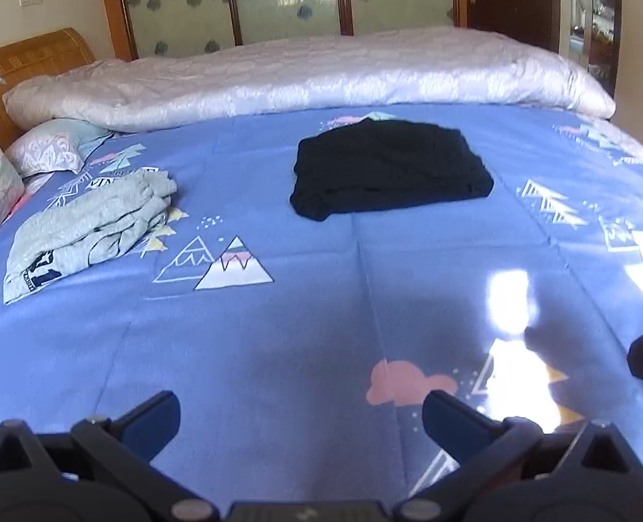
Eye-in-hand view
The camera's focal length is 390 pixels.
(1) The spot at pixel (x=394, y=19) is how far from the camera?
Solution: 1.898 m
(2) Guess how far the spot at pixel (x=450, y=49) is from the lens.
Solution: 1.101 m
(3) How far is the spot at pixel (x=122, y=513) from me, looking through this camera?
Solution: 0.049 m
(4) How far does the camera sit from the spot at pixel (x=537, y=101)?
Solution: 0.892 m
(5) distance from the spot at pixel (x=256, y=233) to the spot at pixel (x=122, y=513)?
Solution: 0.448 m
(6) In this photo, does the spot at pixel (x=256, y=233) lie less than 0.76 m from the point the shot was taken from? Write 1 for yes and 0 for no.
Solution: 1
